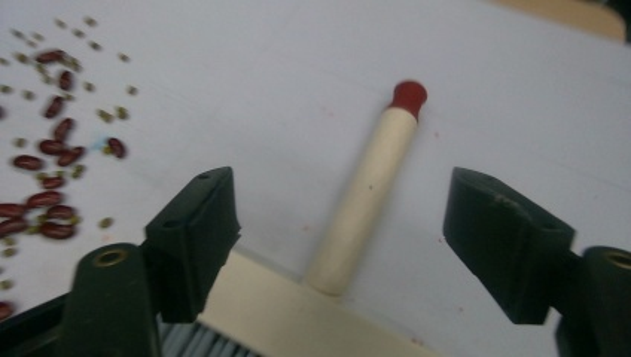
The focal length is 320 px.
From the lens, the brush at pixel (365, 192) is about 184 mm away.
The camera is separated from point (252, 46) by 233 mm.
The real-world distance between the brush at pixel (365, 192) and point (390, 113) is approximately 58 mm.
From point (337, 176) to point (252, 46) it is 118 mm.
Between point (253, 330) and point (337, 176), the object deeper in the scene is point (337, 176).
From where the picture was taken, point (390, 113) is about 206 mm away.
